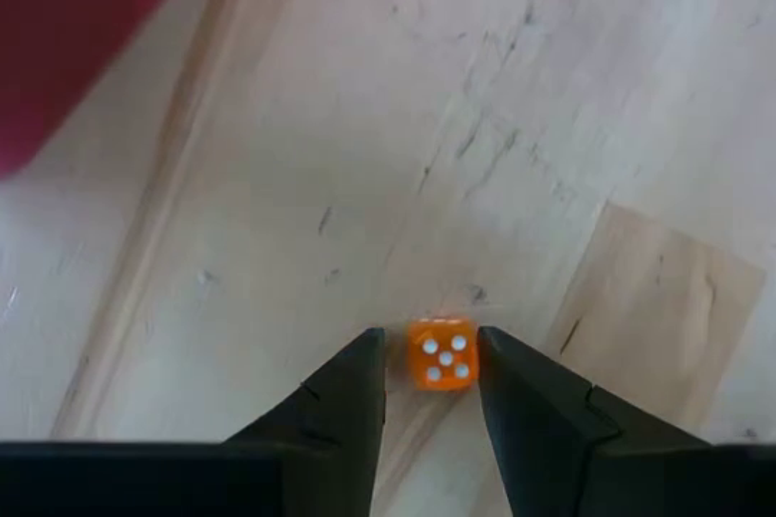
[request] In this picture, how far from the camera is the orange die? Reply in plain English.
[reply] That's 10 cm.
